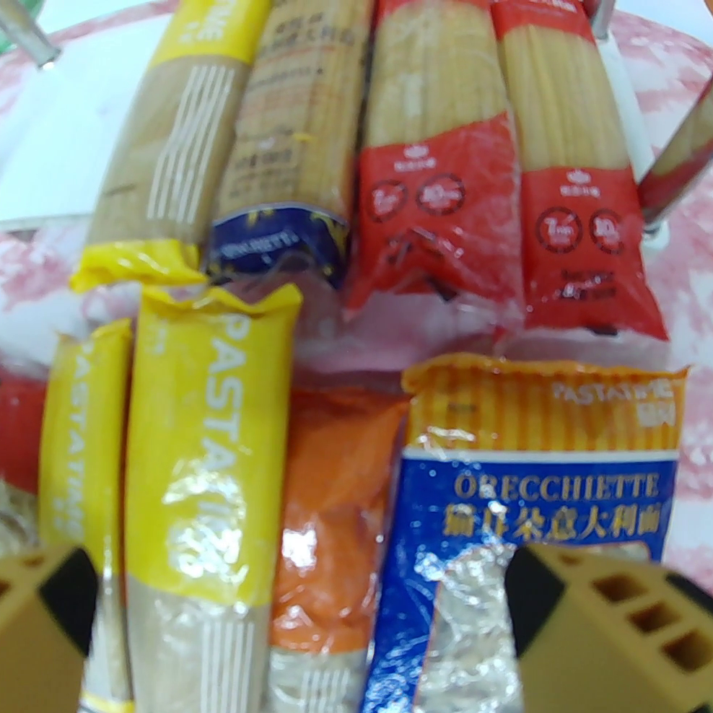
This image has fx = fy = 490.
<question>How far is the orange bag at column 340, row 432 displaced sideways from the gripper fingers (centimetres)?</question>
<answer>right: 1.8 centimetres</answer>
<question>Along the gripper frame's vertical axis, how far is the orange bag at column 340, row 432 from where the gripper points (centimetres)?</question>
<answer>down: 6.2 centimetres</answer>
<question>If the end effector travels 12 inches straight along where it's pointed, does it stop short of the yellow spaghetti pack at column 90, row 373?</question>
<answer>no</answer>
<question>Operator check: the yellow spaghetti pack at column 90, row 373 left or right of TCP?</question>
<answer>left</answer>
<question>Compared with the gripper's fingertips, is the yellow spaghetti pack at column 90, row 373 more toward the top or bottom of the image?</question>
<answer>top</answer>
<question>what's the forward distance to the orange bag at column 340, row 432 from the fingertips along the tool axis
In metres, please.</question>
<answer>approx. 0.136 metres</answer>
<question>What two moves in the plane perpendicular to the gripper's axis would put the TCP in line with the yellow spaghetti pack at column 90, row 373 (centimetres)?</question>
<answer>left: 12.5 centimetres; down: 4.8 centimetres</answer>
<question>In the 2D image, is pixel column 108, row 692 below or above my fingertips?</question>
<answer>below</answer>
